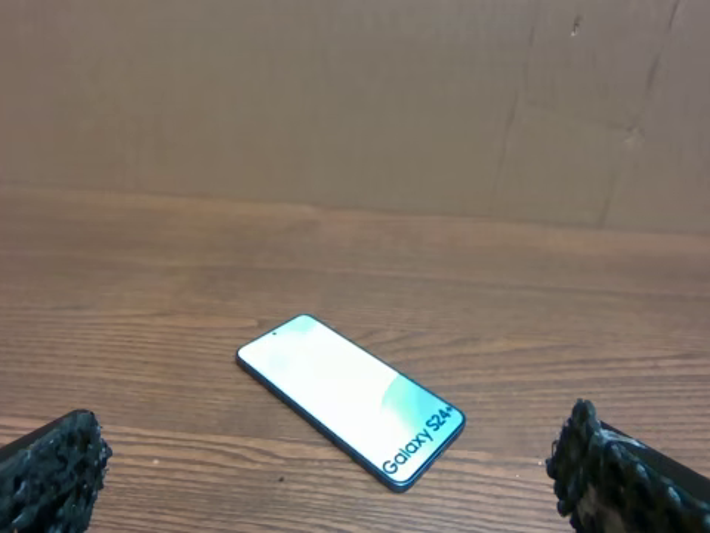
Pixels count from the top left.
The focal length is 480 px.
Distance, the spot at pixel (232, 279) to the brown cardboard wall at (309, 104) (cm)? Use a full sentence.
The actual distance between the spot at pixel (232, 279) and the brown cardboard wall at (309, 104) is close to 24.3 centimetres.

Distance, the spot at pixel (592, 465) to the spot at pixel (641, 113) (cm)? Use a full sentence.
The actual distance between the spot at pixel (592, 465) and the spot at pixel (641, 113) is close to 60.7 centimetres.

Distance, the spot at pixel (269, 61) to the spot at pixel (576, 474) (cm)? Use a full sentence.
The actual distance between the spot at pixel (269, 61) and the spot at pixel (576, 474) is close to 55.2 centimetres.

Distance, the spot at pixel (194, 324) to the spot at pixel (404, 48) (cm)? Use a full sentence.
The actual distance between the spot at pixel (194, 324) and the spot at pixel (404, 48) is close to 38.0 centimetres.

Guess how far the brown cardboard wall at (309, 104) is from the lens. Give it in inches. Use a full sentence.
The estimated depth of the brown cardboard wall at (309, 104) from the camera is 22.5 inches.

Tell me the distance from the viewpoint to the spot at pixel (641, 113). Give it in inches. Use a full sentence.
The camera is separated from the spot at pixel (641, 113) by 22.5 inches.

